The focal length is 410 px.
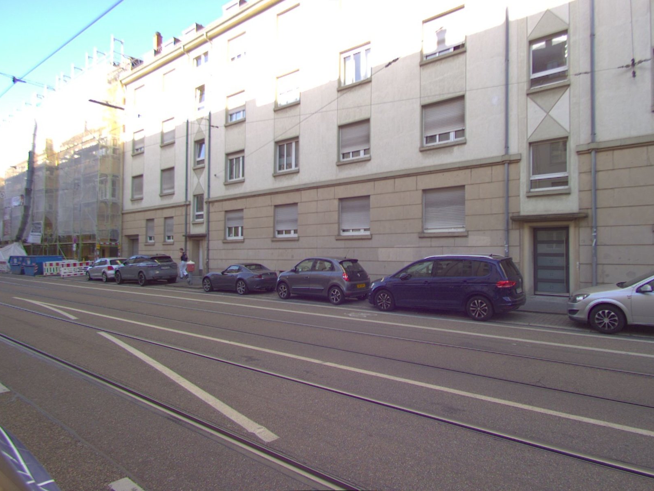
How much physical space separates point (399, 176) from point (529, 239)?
5400mm

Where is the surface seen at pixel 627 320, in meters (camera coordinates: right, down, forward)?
(6.30, 1.54, 8.42)

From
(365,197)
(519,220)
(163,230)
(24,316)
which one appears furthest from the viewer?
(163,230)

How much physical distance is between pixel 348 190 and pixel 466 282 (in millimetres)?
8552

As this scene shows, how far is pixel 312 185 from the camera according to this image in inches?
752

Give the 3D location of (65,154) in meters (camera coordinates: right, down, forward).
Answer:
(-21.75, -7.36, 34.46)

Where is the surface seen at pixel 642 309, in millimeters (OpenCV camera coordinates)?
(6420, 1266, 8156)

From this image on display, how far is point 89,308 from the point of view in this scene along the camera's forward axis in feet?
39.1

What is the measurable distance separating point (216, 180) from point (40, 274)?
1848cm

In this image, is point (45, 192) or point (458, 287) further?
point (45, 192)

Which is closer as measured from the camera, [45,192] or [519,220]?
[519,220]

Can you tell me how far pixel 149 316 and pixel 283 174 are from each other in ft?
38.0

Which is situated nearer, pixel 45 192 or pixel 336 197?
pixel 336 197

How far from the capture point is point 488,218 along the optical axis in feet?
45.8

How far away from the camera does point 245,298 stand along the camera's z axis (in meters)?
15.8

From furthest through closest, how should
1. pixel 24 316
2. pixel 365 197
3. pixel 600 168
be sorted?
pixel 365 197
pixel 600 168
pixel 24 316

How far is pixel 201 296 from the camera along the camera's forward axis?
16.3 m

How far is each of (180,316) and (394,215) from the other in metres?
9.30

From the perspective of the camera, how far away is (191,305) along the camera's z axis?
12712 mm

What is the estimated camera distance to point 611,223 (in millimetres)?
11719

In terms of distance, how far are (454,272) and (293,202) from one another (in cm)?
1057

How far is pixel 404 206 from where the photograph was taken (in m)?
16.1

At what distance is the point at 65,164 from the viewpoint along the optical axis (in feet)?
112
